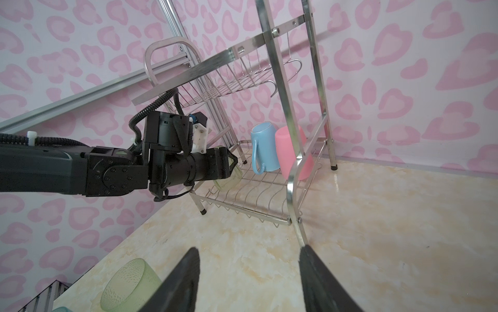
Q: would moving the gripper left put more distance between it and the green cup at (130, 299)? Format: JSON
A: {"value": false}
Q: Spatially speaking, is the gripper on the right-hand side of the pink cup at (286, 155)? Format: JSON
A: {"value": false}
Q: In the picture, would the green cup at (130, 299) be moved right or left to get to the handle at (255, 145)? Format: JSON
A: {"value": "right"}
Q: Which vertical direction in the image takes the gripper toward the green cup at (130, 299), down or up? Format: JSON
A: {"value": "down"}
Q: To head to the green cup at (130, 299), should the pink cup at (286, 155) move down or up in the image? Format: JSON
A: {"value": "down"}
